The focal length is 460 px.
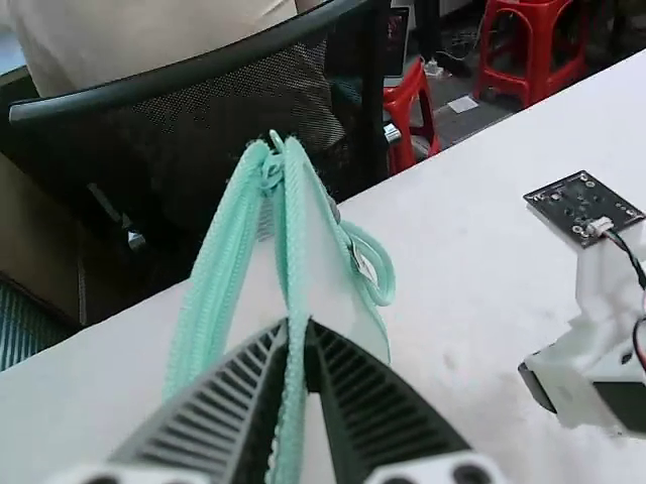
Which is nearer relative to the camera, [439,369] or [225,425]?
[225,425]

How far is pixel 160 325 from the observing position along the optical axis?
0.50 m

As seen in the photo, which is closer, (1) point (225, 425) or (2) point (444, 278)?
(1) point (225, 425)

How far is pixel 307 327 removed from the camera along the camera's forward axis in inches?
5.37

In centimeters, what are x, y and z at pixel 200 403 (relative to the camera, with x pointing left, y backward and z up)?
(2.4, -9.7, -3.5)

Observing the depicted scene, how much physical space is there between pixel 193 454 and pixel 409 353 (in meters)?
0.35

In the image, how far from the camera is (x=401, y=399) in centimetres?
9.9

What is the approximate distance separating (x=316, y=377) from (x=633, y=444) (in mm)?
320

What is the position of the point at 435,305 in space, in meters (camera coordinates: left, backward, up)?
(-0.116, -0.434, -0.065)

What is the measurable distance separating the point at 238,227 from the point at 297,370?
0.203 feet

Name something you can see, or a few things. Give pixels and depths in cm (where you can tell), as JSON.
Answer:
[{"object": "chair", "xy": [202, 131]}, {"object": "pouch", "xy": [293, 233], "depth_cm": 15.8}]

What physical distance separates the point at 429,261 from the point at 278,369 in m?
0.37

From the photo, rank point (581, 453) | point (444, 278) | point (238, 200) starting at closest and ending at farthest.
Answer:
point (238, 200) < point (581, 453) < point (444, 278)

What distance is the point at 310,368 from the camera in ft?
0.41

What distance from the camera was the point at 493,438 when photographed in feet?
1.14

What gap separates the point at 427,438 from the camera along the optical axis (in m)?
0.09

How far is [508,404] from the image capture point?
0.36m

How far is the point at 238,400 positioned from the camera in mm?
99
